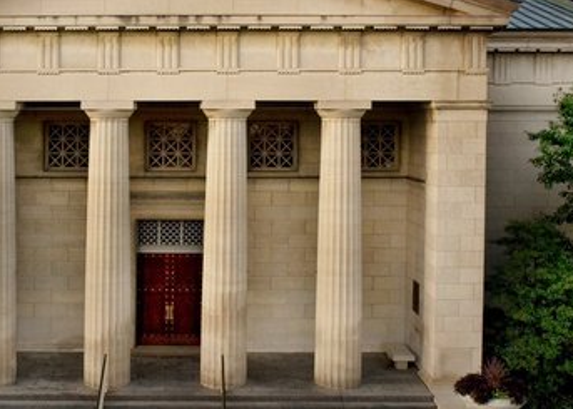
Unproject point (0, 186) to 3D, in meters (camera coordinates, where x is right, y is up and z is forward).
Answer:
(-6.93, 0.44, 18.66)

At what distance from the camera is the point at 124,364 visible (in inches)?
752

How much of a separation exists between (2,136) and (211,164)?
201 inches

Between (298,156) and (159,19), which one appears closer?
(159,19)

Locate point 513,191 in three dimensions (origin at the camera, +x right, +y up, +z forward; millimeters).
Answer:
(6665, 420, 23721)

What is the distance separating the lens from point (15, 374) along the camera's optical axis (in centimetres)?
1947

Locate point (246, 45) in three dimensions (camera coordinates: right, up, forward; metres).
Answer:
(-0.97, 3.80, 18.62)

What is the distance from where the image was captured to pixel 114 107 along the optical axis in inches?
727

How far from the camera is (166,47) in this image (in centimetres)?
1848

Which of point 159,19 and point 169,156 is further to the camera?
point 169,156

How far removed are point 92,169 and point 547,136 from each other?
1137cm

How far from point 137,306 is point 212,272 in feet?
14.9

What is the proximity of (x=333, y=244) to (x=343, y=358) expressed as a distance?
9.01 feet

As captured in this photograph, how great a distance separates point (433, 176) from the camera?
19.4 metres

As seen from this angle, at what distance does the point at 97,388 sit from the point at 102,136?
6.03m

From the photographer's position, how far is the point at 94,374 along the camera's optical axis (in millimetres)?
18805

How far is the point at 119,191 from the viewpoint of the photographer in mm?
18736

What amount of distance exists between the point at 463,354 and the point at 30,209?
12.2 metres

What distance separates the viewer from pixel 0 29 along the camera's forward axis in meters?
18.1

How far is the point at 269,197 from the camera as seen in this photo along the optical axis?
868 inches
